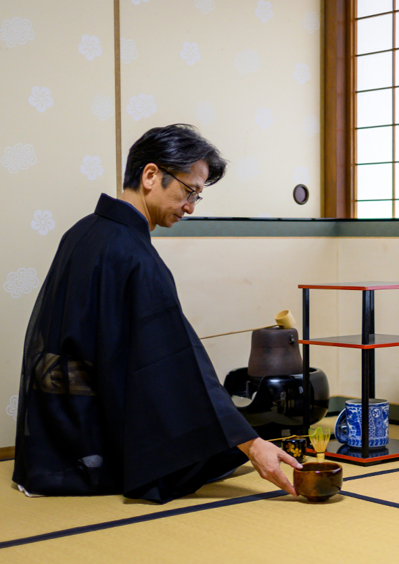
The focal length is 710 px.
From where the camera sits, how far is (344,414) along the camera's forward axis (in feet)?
9.63

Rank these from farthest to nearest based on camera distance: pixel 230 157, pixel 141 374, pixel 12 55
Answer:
pixel 230 157, pixel 12 55, pixel 141 374

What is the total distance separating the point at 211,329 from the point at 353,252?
945mm

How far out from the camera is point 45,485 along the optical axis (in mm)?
2311

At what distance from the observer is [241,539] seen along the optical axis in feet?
6.11

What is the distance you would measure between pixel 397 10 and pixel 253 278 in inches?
64.8

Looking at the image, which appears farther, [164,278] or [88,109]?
[88,109]

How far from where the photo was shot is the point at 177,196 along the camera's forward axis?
2.49 m

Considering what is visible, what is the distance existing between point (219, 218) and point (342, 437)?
48.8 inches

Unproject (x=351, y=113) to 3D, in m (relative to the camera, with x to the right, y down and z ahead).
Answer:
(0.85, -0.94, 3.97)

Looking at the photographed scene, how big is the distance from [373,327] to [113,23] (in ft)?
5.85

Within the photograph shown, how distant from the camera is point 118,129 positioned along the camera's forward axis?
3234 millimetres

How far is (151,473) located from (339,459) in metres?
0.92

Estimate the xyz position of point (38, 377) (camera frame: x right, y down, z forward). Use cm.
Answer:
(-54, 32, 240)

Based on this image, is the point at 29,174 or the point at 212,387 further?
the point at 29,174

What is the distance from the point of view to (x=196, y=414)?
7.26 ft

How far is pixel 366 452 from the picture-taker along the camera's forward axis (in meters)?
2.72

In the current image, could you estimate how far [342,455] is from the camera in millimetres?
2742

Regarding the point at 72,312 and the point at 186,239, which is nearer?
the point at 72,312

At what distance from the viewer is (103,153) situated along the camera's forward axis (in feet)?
10.5

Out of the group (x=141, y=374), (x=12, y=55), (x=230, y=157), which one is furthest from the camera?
(x=230, y=157)

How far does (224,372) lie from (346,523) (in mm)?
1615

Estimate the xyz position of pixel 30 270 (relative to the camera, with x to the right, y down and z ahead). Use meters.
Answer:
(-0.72, -0.05, 3.03)
